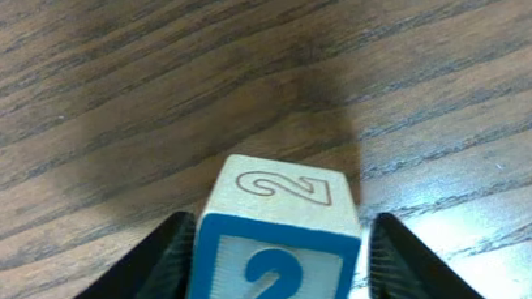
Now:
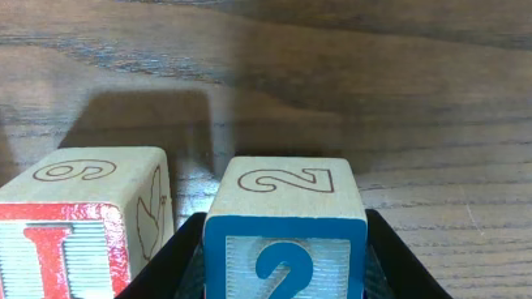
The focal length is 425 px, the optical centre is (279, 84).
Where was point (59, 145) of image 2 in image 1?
out of view
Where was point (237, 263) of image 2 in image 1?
moved
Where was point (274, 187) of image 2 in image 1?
moved
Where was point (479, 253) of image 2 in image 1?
out of view
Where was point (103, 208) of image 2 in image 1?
out of view
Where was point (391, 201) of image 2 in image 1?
out of view
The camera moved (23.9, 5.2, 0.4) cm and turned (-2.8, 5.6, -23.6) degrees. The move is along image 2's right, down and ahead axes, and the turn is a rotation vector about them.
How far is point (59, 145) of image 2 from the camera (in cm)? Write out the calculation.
Match in image 1: out of view, so can't triangulate
Depth by eye ~ 10.9 cm
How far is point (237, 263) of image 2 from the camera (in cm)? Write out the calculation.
Match in image 1: it moved, so can't triangulate
Depth by eye ~ 7.5 cm
